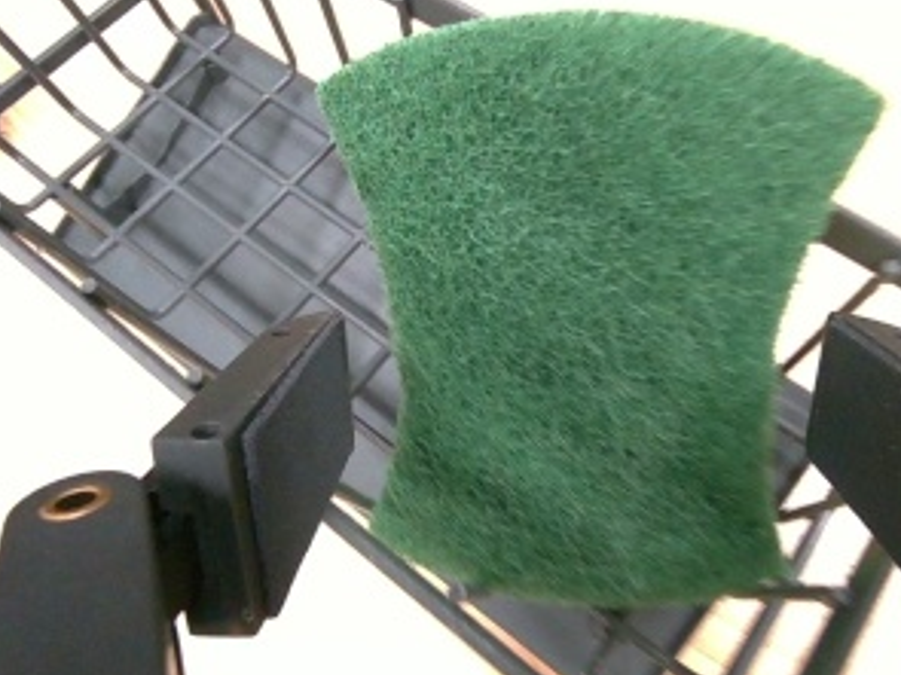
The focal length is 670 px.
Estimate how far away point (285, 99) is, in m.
0.22
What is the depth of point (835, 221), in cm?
11.3
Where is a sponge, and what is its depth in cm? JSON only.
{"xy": [600, 154], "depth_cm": 10.3}
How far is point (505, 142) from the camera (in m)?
0.10
